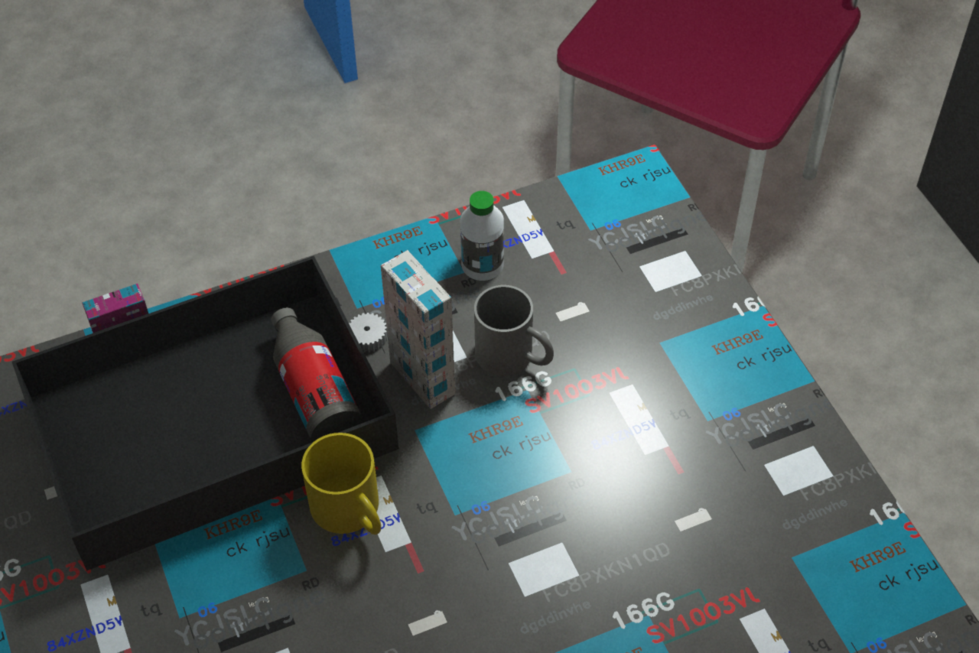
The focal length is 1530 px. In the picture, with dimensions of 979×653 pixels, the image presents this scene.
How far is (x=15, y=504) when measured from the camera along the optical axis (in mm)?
1770

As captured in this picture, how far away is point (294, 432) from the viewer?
71.80 inches

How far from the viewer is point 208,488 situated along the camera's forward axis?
5.581 ft

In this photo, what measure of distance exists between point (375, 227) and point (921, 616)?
5.513 feet

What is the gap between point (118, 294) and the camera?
6.052 ft

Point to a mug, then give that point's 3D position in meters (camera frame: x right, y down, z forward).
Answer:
[510, 343], at (0.025, 0.020, 1.823)

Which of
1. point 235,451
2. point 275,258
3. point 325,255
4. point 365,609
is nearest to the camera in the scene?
point 365,609

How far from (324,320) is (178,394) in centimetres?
20.3

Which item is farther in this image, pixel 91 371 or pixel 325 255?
pixel 325 255

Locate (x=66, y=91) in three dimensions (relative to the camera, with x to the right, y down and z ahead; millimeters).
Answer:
(-927, -515, 3353)

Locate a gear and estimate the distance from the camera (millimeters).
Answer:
(369, 331), 1896 millimeters

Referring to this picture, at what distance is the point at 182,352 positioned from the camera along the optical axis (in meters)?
1.895

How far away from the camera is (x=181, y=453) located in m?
1.807

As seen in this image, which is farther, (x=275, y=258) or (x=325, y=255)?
(x=275, y=258)

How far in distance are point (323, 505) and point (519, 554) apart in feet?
0.745

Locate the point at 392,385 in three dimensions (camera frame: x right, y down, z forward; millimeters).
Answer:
(-118, 72, 1867)

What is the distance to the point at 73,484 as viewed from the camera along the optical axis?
70.17 inches

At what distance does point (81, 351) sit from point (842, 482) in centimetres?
91.4

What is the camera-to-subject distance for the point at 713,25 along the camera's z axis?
279.2 cm
